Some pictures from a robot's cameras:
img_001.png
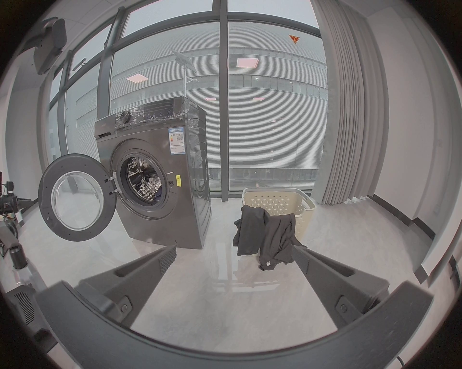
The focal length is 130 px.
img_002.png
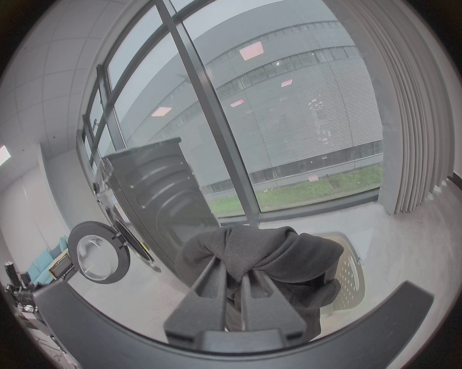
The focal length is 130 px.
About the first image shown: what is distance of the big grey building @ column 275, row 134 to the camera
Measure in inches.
46.0 in
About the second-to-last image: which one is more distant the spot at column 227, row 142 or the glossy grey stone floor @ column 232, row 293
the spot at column 227, row 142
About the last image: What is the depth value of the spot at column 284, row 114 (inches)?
27.3 in
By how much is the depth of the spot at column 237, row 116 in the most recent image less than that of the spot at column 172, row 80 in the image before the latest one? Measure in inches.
6.3 in
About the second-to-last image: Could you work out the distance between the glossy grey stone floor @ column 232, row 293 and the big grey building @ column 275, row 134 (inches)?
51.4 in
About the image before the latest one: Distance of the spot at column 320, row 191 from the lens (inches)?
45.9 in
